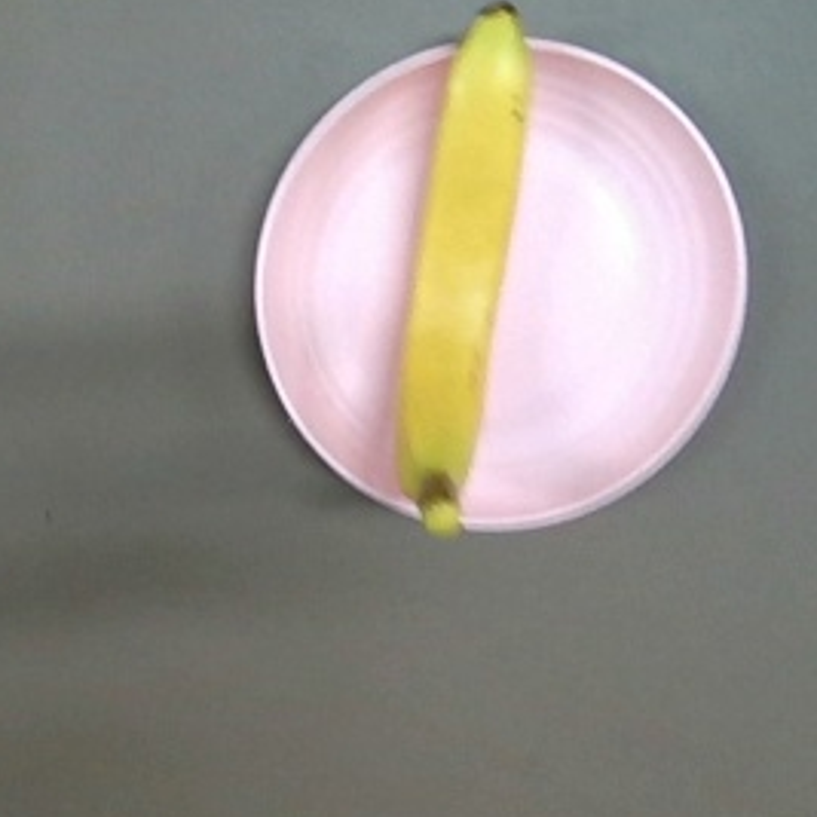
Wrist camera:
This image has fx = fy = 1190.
Before I do anything, I need to know how wide the banana at [463, 252] is.
=> 36mm
Could you tell me how far apart the pink plate at [622, 286] and the banana at [463, 252] really are?
=> 75mm
The banana at [463, 252] length?
=> 204mm
